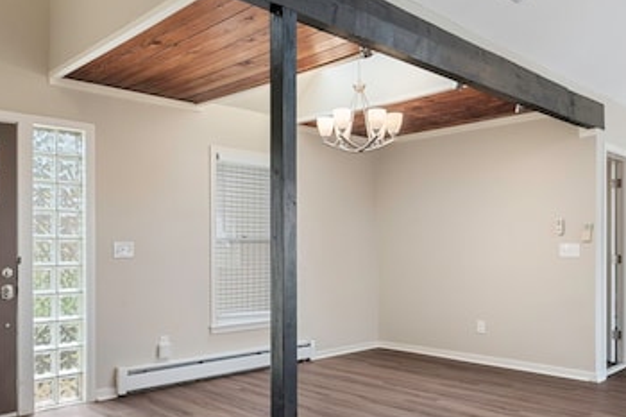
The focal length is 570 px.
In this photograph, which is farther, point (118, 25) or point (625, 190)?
point (625, 190)

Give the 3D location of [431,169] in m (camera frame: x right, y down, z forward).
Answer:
(1.33, -0.42, 6.70)

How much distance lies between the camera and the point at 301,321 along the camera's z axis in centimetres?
609

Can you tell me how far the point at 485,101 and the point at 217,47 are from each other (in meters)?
2.58

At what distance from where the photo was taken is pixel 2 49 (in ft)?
13.7

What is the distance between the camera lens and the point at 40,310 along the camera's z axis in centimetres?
424

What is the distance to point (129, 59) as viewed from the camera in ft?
13.4

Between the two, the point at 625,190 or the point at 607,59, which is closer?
the point at 607,59

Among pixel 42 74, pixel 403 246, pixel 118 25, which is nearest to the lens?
pixel 118 25

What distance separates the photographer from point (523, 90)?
4375mm

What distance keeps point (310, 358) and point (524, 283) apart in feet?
7.65

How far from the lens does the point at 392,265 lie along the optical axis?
6976 mm

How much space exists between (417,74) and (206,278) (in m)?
2.57

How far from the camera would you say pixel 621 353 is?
600cm

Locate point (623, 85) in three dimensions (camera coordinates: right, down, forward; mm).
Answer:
(2810, -1091, 5577)

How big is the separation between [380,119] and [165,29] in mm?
1772

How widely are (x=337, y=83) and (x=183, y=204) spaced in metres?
1.89

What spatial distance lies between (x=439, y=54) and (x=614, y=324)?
13.3ft

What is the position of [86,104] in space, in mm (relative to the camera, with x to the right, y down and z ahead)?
(-1820, -818, 4624)

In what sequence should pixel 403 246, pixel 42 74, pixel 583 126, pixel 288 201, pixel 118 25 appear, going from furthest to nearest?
pixel 403 246
pixel 583 126
pixel 42 74
pixel 118 25
pixel 288 201

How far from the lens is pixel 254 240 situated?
580 cm

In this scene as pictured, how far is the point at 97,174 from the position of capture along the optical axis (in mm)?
4599

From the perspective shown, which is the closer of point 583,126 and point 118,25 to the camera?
point 118,25
